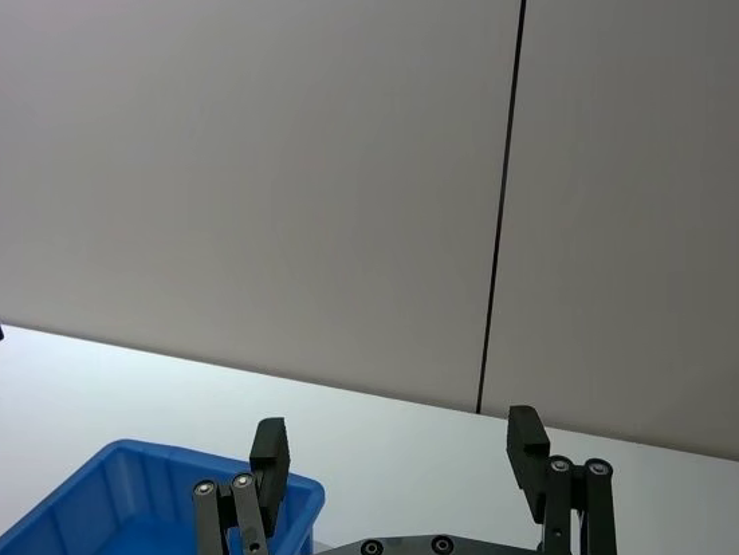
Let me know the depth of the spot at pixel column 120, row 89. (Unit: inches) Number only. 22.1
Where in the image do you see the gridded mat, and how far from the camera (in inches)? Gridded mat not found
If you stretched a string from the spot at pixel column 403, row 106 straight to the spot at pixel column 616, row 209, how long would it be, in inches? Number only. 8.2
